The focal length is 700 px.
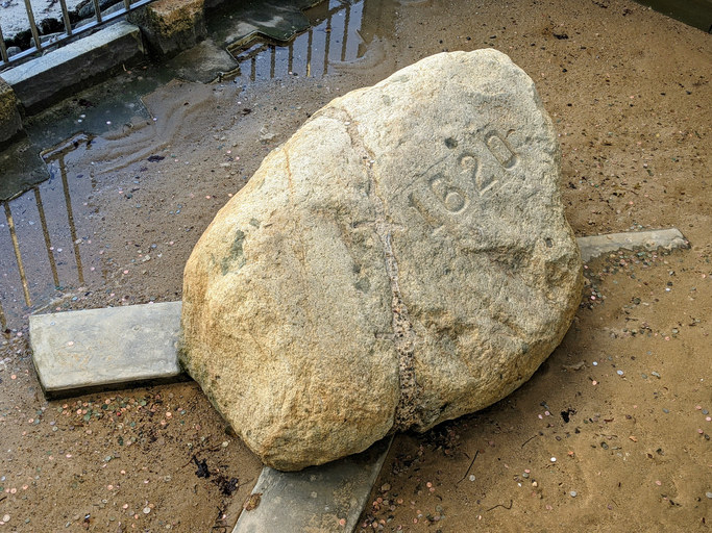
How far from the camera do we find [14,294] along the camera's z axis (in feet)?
12.2

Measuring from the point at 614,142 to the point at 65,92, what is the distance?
388 cm

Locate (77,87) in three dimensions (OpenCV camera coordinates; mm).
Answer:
(-1988, -1277, 5000)

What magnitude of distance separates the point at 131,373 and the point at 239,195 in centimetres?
97

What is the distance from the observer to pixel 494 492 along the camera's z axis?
2.94 metres

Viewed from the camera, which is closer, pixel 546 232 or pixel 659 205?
pixel 546 232

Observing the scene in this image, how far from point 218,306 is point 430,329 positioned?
852 millimetres

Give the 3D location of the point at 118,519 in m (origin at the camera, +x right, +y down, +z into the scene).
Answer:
(-0.97, 1.04, 2.86)

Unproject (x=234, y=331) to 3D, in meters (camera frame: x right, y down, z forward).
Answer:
(-0.48, 0.26, 2.77)

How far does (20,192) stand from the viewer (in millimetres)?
4246

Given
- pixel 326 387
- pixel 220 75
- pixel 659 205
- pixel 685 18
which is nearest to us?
pixel 326 387

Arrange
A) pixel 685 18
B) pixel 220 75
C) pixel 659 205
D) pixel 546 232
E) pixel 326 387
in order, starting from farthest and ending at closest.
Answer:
pixel 685 18, pixel 220 75, pixel 659 205, pixel 546 232, pixel 326 387

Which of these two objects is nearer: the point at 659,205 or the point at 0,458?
the point at 0,458

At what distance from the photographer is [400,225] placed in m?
2.89

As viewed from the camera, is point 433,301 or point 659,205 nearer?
point 433,301

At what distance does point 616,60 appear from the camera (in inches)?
228

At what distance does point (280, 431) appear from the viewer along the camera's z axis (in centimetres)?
268

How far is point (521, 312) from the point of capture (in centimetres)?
301

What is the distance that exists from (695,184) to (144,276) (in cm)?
351

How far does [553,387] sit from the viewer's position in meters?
3.32

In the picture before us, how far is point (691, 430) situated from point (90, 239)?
3.29 m

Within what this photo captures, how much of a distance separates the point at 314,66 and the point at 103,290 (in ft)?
8.80

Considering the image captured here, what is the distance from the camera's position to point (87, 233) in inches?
160
